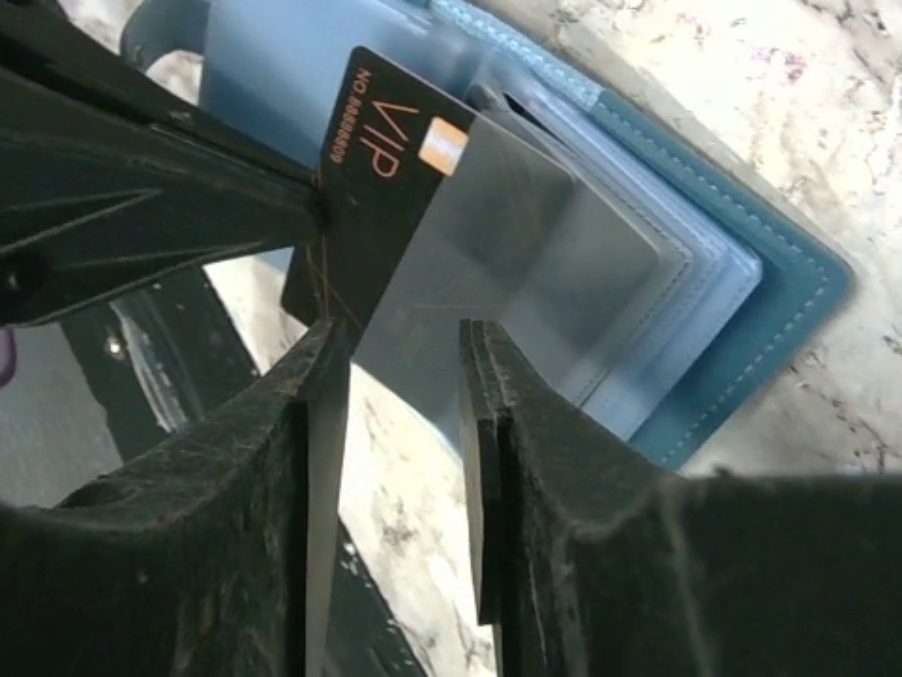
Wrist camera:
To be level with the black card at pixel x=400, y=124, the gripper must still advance 0.045 metres.
